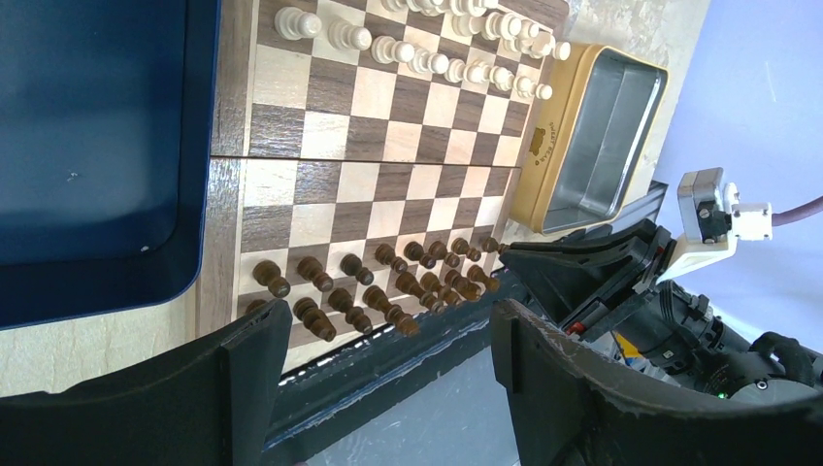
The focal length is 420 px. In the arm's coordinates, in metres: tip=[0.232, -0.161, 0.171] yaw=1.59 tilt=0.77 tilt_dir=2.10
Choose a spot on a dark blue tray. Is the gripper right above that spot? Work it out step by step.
Dark blue tray: at (107, 60)
Spot straight below the gripper: (251, 196)
Offset right in the image: about -0.048 m
Offset up in the image: about 0.073 m
Image right, in the arm's axes = (cos(yaw), sin(yaw)) = (cos(1.59), sin(1.59)) = (-0.019, 1.000)
Image up, in the arm's axes = (-sin(yaw), cos(yaw)) = (-1.000, -0.019)
Move = offset right * image right + offset up * image up = -0.048 * (-0.019, 1.000) + 0.073 * (-1.000, -0.019) = (-0.072, -0.049) m
New position = tip + move = (0.232, -0.161) + (-0.072, -0.049) = (0.160, -0.210) m
Distance to move = sqrt((-0.072)^2 + (-0.049)^2) = 0.087 m
Lined up (within 0.02 m)? 0.087 >= 0.02, so no
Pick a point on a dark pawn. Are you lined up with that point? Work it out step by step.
Dark pawn: at (352, 267)
Spot straight below the gripper: (251, 196)
Offset right in the image: about 0.059 m
Offset up in the image: about -0.068 m
Image right, in the arm's axes = (cos(yaw), sin(yaw)) = (cos(1.59), sin(1.59)) = (-0.019, 1.000)
Image up, in the arm's axes = (-sin(yaw), cos(yaw)) = (-1.000, -0.019)
Move = offset right * image right + offset up * image up = 0.059 * (-0.019, 1.000) + (-0.068) * (-1.000, -0.019) = (0.067, 0.060) m
New position = tip + move = (0.232, -0.161) + (0.067, 0.060) = (0.299, -0.101) m
Distance to move = sqrt(0.067^2 + 0.060^2) = 0.090 m
Lined up (within 0.02 m)? 0.090 >= 0.02, so no
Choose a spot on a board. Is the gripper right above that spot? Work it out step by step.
Board: at (384, 145)
Spot straight below the gripper: (251, 196)
Offset right in the image: about 0.094 m
Offset up in the image: about 0.013 m
Image right, in the arm's axes = (cos(yaw), sin(yaw)) = (cos(1.59), sin(1.59)) = (-0.019, 1.000)
Image up, in the arm's axes = (-sin(yaw), cos(yaw)) = (-1.000, -0.019)
Move = offset right * image right + offset up * image up = 0.094 * (-0.019, 1.000) + 0.013 * (-1.000, -0.019) = (-0.015, 0.094) m
New position = tip + move = (0.232, -0.161) + (-0.015, 0.094) = (0.217, -0.067) m
Distance to move = sqrt((-0.015)^2 + 0.094^2) = 0.095 m
Lined up (within 0.02 m)? 0.095 >= 0.02, so no
